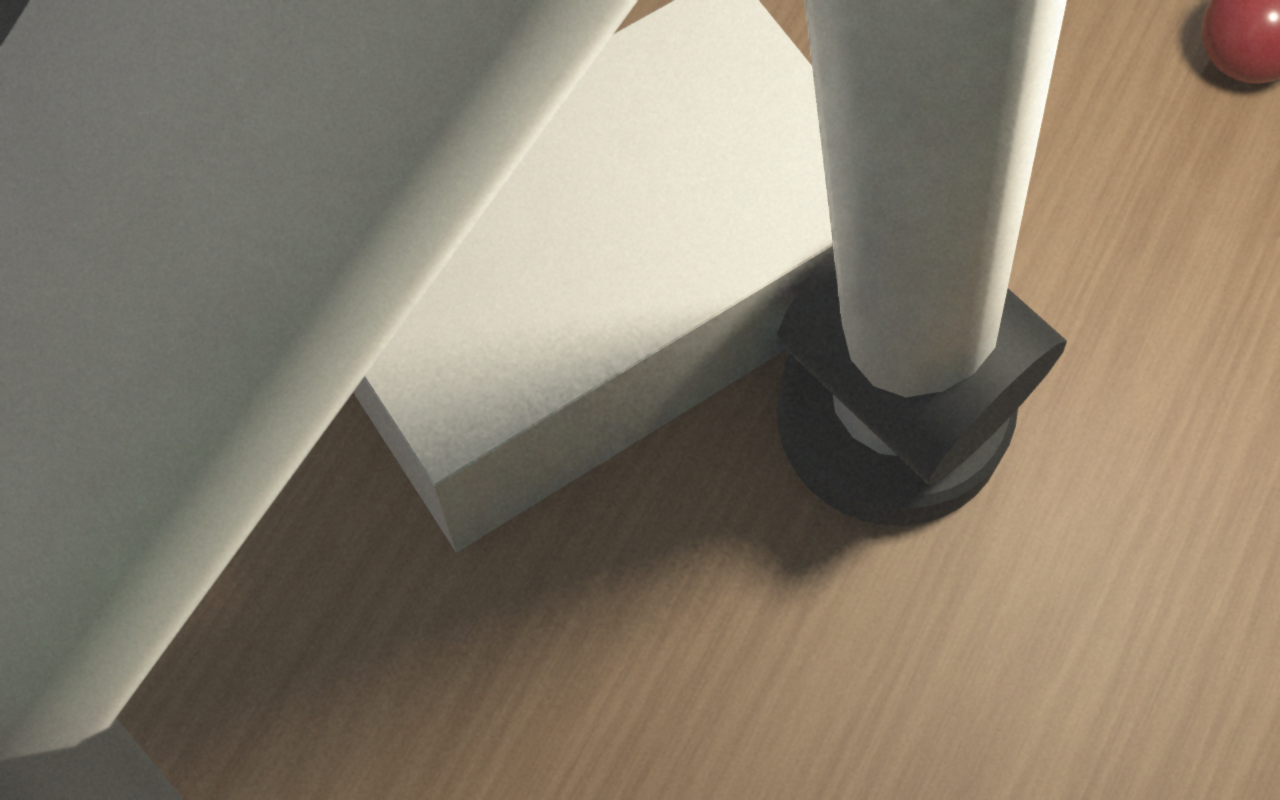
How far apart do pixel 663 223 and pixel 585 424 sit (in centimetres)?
9.5

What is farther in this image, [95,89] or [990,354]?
[990,354]

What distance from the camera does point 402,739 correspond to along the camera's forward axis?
2.515 ft

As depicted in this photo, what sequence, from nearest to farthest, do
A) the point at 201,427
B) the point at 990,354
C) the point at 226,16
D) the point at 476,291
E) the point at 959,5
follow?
the point at 226,16, the point at 201,427, the point at 959,5, the point at 990,354, the point at 476,291

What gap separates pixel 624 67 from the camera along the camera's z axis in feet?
2.573

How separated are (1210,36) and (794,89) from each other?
240mm

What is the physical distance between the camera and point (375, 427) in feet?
2.696

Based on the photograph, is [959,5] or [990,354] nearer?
[959,5]

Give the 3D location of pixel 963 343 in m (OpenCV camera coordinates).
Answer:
(0.120, -0.021, 0.635)

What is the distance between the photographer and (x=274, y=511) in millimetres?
806

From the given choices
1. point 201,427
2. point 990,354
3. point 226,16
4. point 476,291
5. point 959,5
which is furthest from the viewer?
point 476,291

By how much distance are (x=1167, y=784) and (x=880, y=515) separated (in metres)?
0.173

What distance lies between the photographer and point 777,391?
32.66 inches

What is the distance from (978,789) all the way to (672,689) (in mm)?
142

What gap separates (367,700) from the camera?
0.773 metres

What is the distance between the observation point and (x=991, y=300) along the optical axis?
60.2cm

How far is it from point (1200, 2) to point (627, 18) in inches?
12.02

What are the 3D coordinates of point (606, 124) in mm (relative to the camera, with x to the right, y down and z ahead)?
(-15, -124, 773)

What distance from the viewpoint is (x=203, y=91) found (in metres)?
0.201

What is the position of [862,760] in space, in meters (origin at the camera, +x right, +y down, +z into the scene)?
(0.099, 0.161, 0.764)

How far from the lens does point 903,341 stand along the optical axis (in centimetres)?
62.2

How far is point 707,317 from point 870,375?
0.262ft

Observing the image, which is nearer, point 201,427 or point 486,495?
point 201,427
